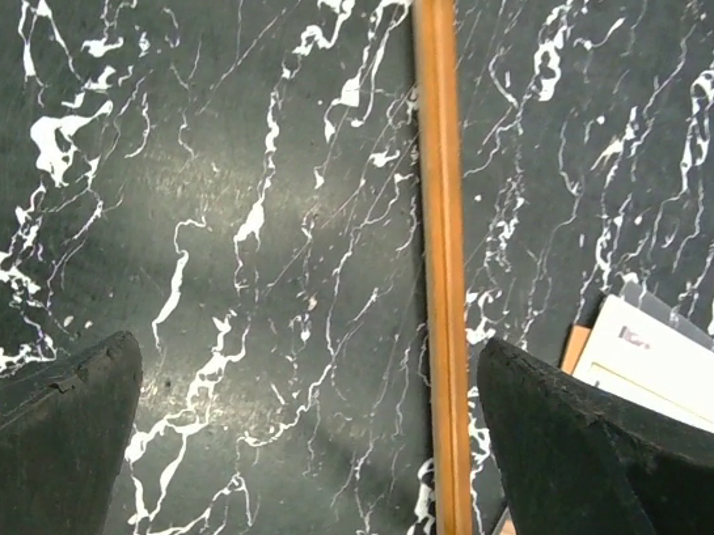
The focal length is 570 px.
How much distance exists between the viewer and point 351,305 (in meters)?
0.40

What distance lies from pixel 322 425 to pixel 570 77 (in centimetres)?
32.1

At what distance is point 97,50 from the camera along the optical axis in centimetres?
32.2

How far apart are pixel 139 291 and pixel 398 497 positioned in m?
0.24

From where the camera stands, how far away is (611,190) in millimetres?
470

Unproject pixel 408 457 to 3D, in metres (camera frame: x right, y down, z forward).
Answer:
(0.038, 0.143, 0.426)

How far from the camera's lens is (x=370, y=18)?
0.38m

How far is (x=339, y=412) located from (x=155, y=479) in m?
0.13

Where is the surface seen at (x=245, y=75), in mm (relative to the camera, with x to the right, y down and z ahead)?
(-70, -121, 355)

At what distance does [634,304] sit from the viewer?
0.49 meters

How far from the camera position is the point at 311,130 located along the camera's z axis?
374 millimetres

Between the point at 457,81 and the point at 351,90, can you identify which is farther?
the point at 457,81

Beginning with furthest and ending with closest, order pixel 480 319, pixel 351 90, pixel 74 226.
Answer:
pixel 480 319
pixel 351 90
pixel 74 226

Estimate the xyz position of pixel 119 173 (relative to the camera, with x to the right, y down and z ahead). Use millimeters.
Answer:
(-143, -57, 333)

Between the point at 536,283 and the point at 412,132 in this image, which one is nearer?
the point at 412,132

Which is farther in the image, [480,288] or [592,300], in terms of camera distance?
[592,300]

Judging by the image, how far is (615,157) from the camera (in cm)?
46.8

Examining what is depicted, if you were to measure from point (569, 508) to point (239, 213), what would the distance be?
296 mm

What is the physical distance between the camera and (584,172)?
1.506 feet

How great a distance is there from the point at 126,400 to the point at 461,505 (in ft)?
1.15

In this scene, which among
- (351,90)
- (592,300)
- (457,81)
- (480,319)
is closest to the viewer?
(351,90)

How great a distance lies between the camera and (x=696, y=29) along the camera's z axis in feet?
1.59
